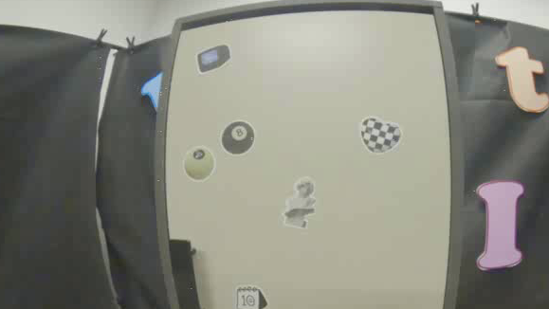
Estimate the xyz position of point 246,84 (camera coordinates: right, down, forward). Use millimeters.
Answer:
(-38, -103, 390)

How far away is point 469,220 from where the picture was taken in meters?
0.816

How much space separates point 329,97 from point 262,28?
0.499 feet

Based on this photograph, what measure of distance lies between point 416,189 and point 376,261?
0.107 meters

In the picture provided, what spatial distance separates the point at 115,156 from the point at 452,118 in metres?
1.224

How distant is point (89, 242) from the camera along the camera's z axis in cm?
104.3

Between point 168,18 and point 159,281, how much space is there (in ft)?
4.718

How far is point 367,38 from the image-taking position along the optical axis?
359mm

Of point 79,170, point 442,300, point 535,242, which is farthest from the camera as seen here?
point 79,170

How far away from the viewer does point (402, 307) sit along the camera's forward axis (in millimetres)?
308

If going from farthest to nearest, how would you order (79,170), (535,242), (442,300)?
1. (79,170)
2. (535,242)
3. (442,300)

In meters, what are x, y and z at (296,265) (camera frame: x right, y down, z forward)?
(0.023, 0.151, 0.347)

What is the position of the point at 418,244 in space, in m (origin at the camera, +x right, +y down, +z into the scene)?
(0.164, 0.114, 0.313)

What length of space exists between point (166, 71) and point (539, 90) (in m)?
1.115

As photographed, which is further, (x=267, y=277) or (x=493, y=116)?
(x=493, y=116)

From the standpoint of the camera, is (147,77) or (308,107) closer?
(308,107)

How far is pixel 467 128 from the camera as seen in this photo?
0.858 meters

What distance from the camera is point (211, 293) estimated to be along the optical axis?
0.373m

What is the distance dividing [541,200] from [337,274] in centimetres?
89.0

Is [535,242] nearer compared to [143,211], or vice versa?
[535,242]

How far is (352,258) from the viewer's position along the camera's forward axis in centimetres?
33.2

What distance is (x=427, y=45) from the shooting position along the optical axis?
339 millimetres

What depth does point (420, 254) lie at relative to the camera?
12.24 inches
